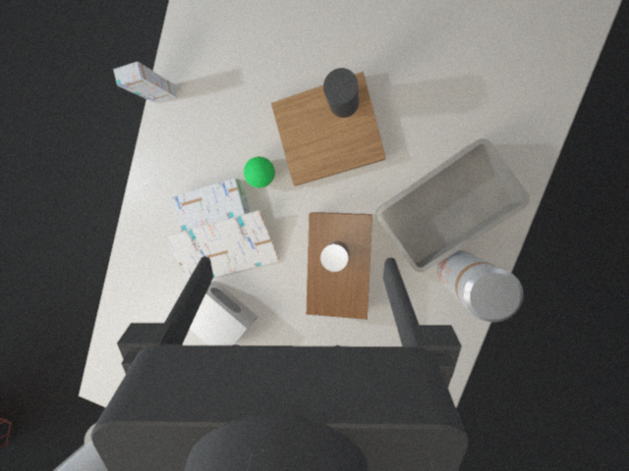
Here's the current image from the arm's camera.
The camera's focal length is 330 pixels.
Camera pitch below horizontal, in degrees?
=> 80
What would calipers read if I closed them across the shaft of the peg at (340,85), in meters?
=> 0.039
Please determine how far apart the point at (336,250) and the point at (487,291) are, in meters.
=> 0.158
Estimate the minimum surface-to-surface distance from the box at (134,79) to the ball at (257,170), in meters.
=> 0.149
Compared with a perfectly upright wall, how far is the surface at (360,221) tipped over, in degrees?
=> 90
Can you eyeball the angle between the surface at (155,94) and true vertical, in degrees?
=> 0
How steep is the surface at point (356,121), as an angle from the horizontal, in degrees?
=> 1
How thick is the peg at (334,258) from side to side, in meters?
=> 0.031
